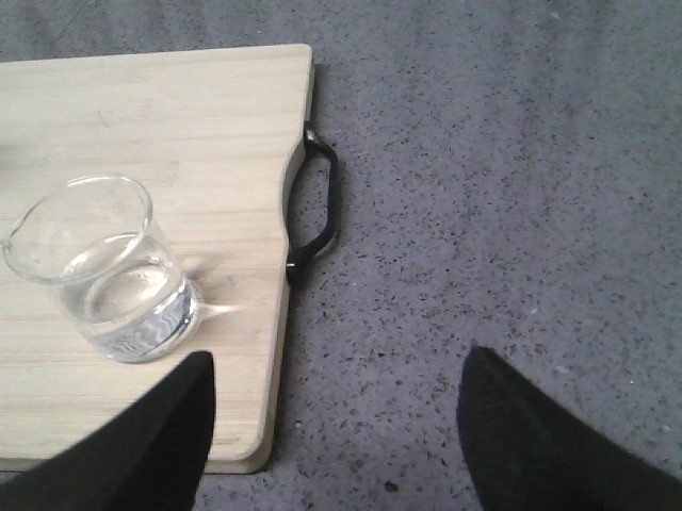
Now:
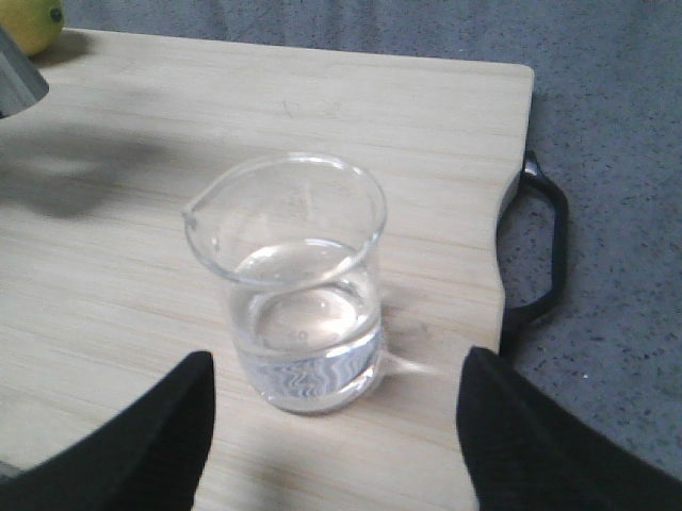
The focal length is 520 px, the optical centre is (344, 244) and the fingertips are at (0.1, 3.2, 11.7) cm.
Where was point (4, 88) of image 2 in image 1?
out of view
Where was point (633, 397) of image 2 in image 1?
[384, 290]
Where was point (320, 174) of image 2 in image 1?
[99, 189]
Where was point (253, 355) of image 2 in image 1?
[92, 331]
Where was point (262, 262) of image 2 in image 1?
[79, 262]
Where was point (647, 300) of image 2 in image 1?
[397, 220]
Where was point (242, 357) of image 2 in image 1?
[85, 334]
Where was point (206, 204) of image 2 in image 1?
[17, 232]
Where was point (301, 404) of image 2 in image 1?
[139, 355]
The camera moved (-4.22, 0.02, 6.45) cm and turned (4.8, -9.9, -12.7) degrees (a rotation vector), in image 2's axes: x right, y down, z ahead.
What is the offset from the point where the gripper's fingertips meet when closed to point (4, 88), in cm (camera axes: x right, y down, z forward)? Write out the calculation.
Match in image 1: out of view, so can't triangulate
Estimated depth ≈ 19.3 cm
Right of the camera = (x − centre x) × depth ÷ focal length = (4 − 344) × 19.3 ÷ 520 = -12.6 cm
Down from the camera = (y − centre y) × depth ÷ focal length = (88 − 244) × 19.3 ÷ 520 = -5.8 cm
From the fingertips = (right, down, depth) − fingertips = (-12.6, -5.8, 19.3) − (0.1, 3.2, 11.7) = (-12.7, -9.0, 7.6) cm
Between the fingers? no
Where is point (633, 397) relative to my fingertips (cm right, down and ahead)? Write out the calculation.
Match in image 1: (384, 290)
Lens distortion: small
Corrected for the turn = (384, 290) rotated by (-4.8, 9.9, 12.7) degrees = (460, 354)
Disparity in x = 460 − 633 = -173 px
Pixels from centre = 460 − 344 = 116 px
Depth = (focal length × move right − pixels from centre × move ahead) ÷ disparity = (520 × (-4.22) − 116 × 6.45) ÷ (-173) = (-2194.4 − 748.2) ÷ (-173) = -2942.6 ÷ (-173) = 17.0 cm
Right of the camera = (x − centre x) × depth ÷ focal length = (633 − 344) × 17.0 ÷ 520 = 9.4 cm
Down from the camera = (y − centre y) × depth ÷ focal length = (397 − 244) × 17.0 ÷ 520 = 5.0 cm
From the fingertips = (right, down, depth) − fingertips = (9.4, 5.0, 17.0) − (0.1, 3.2, 11.7) = (9.3, 1.8, 5.3) cm
Between the fingers? no
